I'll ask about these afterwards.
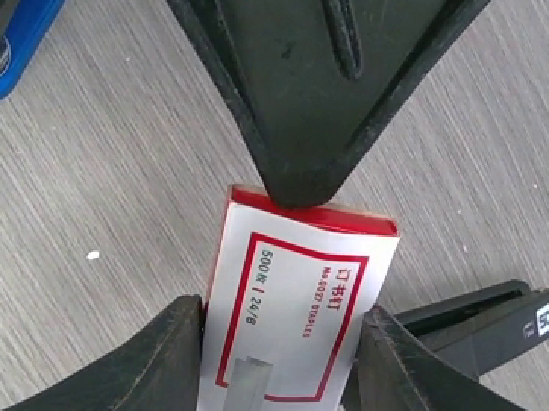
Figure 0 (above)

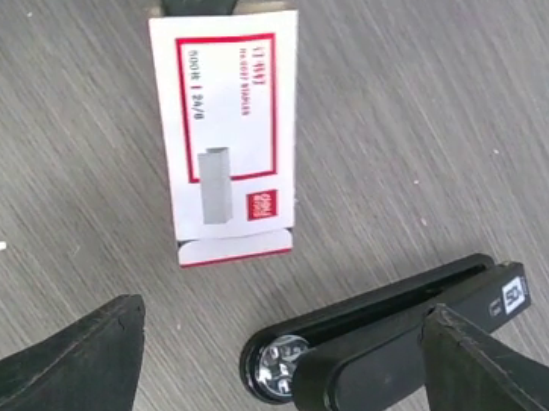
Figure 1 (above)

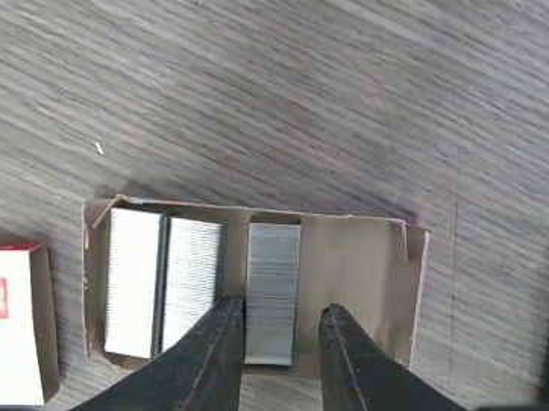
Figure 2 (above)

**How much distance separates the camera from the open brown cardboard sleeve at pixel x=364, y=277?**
14.5cm

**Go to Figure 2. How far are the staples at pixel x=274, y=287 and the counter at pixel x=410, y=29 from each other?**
6.8cm

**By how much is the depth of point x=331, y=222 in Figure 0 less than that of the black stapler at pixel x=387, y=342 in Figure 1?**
10.5cm

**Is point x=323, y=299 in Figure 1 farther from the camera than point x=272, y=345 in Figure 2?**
yes

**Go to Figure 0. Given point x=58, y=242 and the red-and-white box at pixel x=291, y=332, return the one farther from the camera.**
point x=58, y=242

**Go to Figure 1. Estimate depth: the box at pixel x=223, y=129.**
16.7cm

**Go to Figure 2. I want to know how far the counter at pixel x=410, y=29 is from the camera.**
13.7cm

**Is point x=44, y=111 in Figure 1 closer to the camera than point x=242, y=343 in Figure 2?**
no

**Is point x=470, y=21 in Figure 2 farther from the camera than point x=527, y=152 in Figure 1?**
no

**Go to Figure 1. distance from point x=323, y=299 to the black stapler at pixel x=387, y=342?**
6.4cm

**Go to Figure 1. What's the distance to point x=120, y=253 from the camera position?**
25.9cm

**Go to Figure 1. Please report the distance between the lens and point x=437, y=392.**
12.9cm

